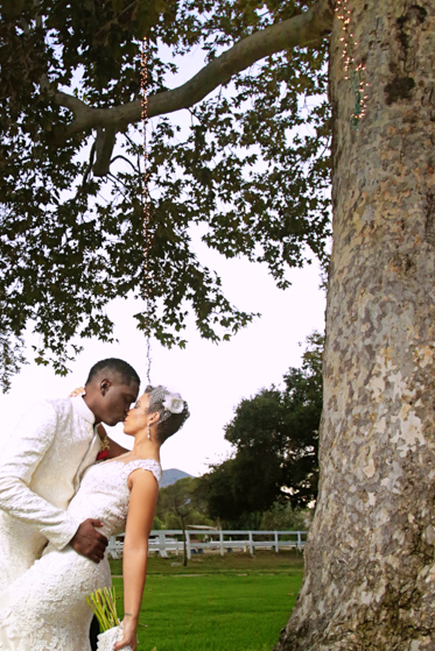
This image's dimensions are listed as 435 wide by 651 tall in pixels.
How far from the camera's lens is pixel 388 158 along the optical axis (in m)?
7.00

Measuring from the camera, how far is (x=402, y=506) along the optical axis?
6027mm

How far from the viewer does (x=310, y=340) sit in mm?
36317

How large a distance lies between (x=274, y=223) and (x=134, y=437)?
469 inches

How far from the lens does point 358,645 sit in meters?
5.81

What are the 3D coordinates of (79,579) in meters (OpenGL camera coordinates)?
(-0.71, -1.31, -3.91)

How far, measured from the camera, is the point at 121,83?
36.1 ft

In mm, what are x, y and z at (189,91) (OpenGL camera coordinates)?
(-388, 3012, -10099)

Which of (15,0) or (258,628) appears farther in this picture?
(258,628)

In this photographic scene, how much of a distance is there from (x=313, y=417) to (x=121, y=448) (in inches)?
1352

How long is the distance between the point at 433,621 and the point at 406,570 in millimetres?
385

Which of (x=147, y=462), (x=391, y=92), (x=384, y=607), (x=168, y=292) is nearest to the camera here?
(x=147, y=462)

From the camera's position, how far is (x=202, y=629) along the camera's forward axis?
36.1 feet

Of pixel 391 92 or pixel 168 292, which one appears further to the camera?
pixel 168 292

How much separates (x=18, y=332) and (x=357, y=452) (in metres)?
8.47

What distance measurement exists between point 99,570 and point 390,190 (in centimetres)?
433

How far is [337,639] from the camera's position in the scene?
5.91 m

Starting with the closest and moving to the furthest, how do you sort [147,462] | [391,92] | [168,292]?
[147,462] → [391,92] → [168,292]

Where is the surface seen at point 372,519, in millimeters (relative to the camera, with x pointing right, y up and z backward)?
(1169, -1500, -6103)

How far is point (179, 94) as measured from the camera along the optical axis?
398 inches

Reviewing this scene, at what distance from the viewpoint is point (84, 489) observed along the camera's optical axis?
4086 millimetres

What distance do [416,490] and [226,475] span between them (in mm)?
35137

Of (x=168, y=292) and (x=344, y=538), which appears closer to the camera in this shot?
(x=344, y=538)
